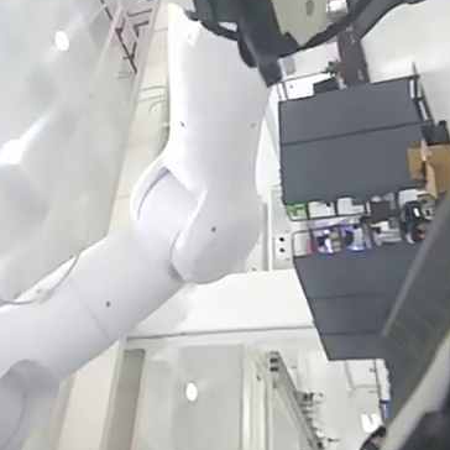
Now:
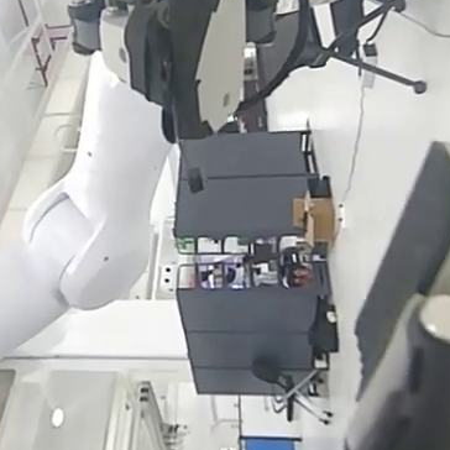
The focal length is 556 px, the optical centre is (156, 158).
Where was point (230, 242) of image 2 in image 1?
[344, 204]
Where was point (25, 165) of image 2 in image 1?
[126, 152]
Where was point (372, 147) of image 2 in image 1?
out of view
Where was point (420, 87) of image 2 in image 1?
out of view
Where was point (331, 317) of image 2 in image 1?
out of view
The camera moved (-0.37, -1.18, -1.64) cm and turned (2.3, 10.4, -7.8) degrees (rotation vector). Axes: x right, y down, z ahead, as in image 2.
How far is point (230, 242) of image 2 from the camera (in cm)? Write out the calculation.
Match in image 1: (344, 204)
Lens distortion: small
With the camera's turn undone = (344, 204) rotated by (-2.3, -10.4, 7.8) degrees = (229, 242)
Disparity in x = 229 - 230 = -1 px, too small to triangulate
Depth by eye: about 479.1 cm
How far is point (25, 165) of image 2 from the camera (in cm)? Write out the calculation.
Match in image 1: (126, 152)
Lens distortion: small
With the camera's turn undone = (126, 152) rotated by (-2.3, -10.4, 7.8) degrees = (23, 163)
Disparity in x = 23 - 25 = -2 px, too small to triangulate
Depth by eye: about 643.1 cm
